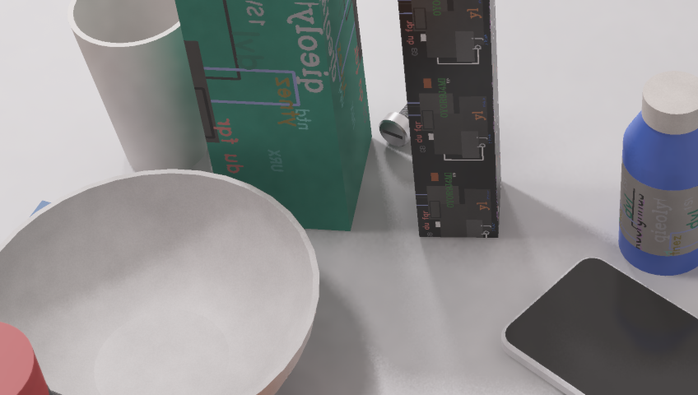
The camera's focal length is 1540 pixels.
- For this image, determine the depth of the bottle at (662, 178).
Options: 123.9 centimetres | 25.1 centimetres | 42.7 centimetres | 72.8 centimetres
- 72.8 centimetres
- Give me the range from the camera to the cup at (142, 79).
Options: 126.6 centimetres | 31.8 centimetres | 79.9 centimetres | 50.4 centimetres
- 79.9 centimetres
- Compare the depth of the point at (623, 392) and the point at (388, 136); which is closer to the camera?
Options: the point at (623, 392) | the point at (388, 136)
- the point at (623, 392)
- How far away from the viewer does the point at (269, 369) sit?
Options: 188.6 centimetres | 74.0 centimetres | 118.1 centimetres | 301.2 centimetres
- 74.0 centimetres
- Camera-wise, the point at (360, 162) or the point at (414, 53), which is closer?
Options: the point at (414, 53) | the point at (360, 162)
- the point at (414, 53)
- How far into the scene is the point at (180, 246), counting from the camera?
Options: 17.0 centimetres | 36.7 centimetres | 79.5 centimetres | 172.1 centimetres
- 79.5 centimetres
